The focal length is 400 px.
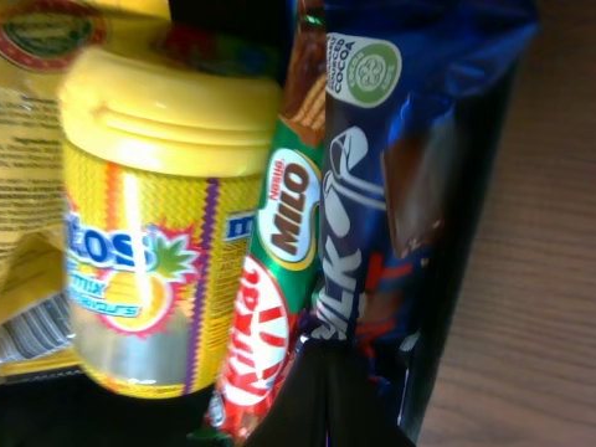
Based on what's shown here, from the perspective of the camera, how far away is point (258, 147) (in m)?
0.09

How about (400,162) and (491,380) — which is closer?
(400,162)

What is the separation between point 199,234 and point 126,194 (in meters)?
0.02

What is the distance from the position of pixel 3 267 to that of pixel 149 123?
6.9cm

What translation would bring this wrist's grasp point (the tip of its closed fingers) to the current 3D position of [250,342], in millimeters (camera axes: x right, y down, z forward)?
(-17, -6, 4)

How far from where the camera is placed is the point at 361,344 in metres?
0.09

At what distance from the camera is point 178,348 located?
0.331 ft

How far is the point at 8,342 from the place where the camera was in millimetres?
131

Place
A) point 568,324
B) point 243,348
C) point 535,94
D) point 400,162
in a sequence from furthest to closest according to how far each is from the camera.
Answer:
point 568,324 → point 535,94 → point 243,348 → point 400,162

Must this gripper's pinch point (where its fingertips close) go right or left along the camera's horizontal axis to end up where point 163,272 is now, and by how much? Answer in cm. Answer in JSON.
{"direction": "left", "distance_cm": 3.6}

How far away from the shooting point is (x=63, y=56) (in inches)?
4.24

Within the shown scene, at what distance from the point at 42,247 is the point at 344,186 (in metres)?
0.09

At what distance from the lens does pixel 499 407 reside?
17.3cm

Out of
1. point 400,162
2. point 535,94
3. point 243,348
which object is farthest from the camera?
point 535,94

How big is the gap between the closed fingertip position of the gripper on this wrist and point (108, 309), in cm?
5.2

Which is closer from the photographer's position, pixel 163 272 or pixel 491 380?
pixel 163 272

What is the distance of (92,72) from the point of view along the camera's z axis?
0.271 feet

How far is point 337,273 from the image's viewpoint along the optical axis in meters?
0.09

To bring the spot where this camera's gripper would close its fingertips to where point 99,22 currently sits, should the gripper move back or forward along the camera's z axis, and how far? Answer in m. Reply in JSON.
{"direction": "forward", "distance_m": 0.019}

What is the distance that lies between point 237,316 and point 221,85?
5.4 centimetres

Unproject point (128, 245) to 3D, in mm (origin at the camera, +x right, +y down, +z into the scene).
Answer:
(-37, 5, 89)

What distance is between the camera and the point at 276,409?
6.6 cm

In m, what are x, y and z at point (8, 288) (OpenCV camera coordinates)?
(-0.085, 0.019, 0.123)

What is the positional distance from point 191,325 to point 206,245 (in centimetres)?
2.2

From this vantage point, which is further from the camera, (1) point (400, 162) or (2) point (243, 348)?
(2) point (243, 348)

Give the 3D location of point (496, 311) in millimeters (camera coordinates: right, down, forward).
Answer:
(81, 36, 159)

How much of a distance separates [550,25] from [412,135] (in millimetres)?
87
